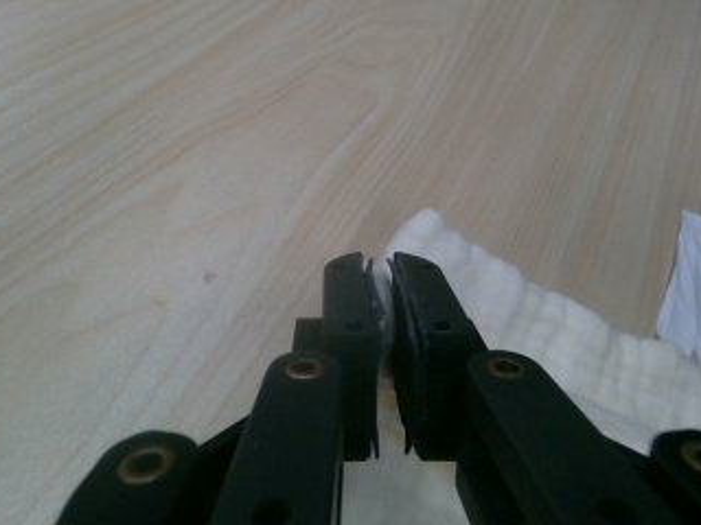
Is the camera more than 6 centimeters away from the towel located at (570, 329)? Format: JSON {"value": true}
